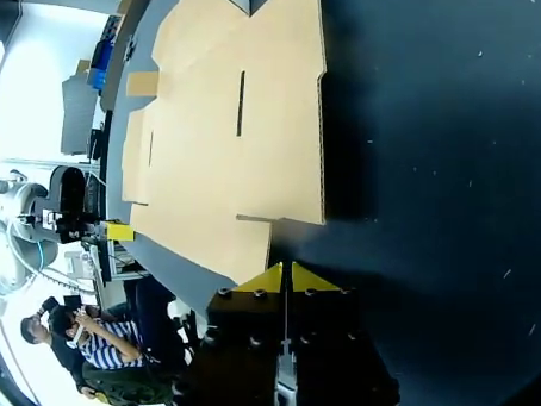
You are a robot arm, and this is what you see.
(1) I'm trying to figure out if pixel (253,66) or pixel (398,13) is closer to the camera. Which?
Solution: pixel (398,13)
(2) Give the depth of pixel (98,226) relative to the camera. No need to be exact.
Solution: 0.29m
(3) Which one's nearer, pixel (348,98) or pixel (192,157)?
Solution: pixel (348,98)
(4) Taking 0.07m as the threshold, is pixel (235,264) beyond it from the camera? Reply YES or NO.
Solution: YES
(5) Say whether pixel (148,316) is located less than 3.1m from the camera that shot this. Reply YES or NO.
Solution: YES
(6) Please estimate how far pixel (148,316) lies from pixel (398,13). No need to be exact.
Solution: 1.61m
